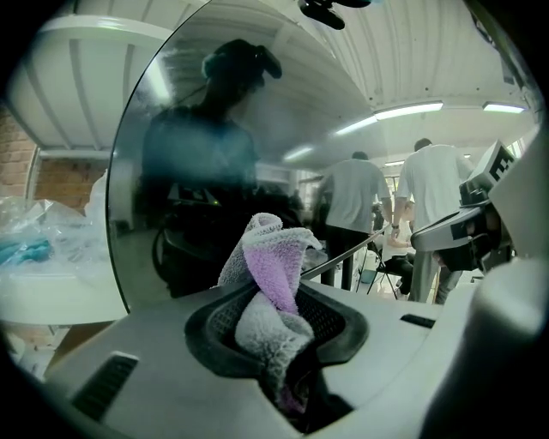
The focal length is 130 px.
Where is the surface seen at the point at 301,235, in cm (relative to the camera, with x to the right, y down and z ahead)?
(1.8, 1.2, 8.5)

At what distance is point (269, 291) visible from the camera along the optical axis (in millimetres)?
80

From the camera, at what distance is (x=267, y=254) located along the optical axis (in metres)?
0.081

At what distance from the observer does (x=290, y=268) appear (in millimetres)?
85

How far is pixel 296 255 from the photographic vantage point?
0.085 metres

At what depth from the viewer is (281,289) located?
0.081 metres

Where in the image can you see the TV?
[193,163]

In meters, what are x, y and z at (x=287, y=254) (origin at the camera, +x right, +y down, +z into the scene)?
(0.008, 0.024, 0.084)

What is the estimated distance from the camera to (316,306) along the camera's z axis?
7.0 centimetres

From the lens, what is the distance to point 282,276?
0.270 feet

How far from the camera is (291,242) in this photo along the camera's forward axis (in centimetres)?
8.5

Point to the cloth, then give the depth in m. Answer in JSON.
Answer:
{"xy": [273, 262], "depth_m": 0.081}
